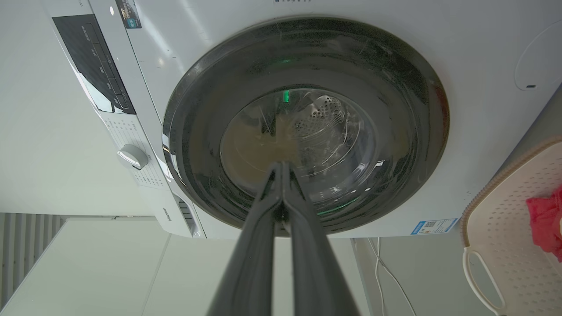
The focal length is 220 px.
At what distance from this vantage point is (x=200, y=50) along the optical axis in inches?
12.49

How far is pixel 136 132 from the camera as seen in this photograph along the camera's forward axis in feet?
1.42

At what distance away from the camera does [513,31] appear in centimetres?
30.0

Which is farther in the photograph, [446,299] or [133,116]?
[446,299]

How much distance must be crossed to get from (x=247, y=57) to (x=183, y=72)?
0.12 metres

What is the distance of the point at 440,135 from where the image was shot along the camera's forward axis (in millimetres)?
356

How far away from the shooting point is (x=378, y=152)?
15.71 inches

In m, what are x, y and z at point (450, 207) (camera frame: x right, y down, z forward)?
(0.429, 0.130, 0.534)

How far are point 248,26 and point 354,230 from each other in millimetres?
529

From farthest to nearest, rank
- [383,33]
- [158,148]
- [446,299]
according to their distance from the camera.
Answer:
[446,299]
[158,148]
[383,33]

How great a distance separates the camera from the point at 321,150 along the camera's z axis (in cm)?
46.7

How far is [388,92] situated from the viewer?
1.021 feet

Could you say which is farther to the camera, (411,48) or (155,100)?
(155,100)

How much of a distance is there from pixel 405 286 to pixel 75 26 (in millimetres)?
1268

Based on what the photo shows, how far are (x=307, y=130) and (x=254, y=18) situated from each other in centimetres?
22.1

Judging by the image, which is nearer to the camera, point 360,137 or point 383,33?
point 383,33

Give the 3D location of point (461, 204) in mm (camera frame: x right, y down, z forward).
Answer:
(456, 123, 530)

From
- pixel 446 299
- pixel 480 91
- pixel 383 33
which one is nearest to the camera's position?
pixel 383 33

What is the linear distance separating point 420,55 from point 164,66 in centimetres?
39.0

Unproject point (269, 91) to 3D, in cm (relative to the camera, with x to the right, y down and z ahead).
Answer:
(-1.5, -9.5, 31.9)

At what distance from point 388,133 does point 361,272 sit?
1268mm

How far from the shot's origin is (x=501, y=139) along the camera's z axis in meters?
0.42

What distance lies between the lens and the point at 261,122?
1.347ft
